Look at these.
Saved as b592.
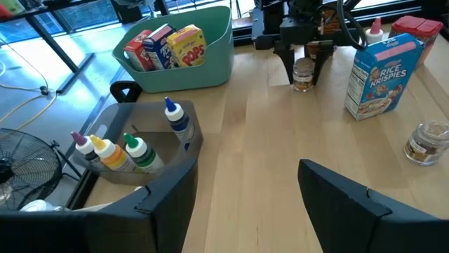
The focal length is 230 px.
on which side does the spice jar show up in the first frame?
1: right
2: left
1

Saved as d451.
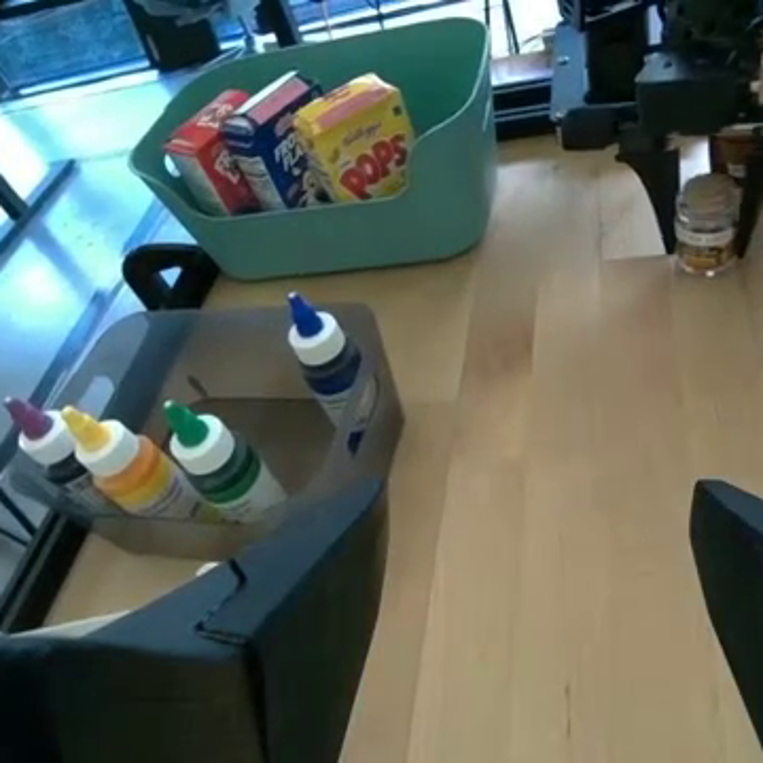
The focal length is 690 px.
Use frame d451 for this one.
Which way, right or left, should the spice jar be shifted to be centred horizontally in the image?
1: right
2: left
2

